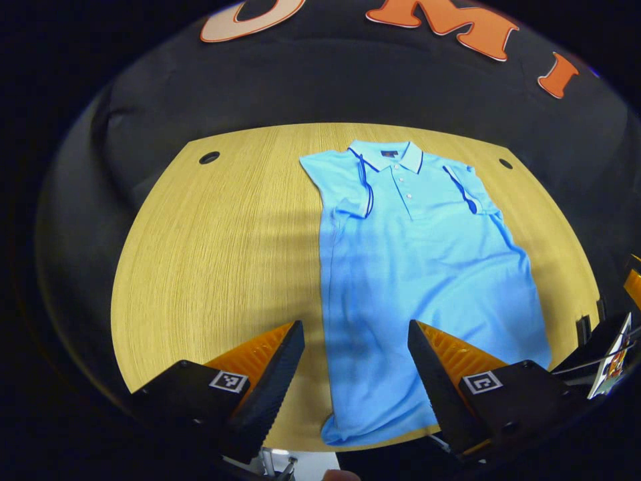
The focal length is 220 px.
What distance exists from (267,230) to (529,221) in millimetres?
550

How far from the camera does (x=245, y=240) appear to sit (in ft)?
0.978

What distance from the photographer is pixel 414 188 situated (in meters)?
0.358

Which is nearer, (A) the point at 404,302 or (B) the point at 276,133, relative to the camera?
(A) the point at 404,302

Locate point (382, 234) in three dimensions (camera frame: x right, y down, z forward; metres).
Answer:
(0.088, -0.010, 0.294)

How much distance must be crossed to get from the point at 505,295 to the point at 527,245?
0.166 m

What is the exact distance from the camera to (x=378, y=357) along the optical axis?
0.199 metres

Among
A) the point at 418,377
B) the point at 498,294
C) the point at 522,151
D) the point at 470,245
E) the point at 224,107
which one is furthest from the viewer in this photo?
the point at 522,151

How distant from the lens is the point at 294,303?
24.5 centimetres

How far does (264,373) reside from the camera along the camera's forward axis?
84 mm

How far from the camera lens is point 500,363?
0.201ft

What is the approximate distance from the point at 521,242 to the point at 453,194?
183 millimetres

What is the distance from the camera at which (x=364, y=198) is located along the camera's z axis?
331mm

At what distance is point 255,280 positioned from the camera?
0.859 ft

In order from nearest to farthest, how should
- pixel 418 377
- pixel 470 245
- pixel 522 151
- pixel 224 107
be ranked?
pixel 418 377
pixel 470 245
pixel 224 107
pixel 522 151

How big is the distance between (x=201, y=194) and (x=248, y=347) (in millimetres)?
366

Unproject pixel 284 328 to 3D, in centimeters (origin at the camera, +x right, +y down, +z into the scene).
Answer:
(-2.8, 6.9, 13.8)

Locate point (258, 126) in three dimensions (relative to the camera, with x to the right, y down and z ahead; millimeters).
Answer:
(-198, -374, 527)

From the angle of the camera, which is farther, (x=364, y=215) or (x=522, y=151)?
(x=522, y=151)

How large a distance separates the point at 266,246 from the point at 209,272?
92 millimetres

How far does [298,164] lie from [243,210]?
16.2 centimetres

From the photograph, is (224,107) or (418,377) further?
(224,107)

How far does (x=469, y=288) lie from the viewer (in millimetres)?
234
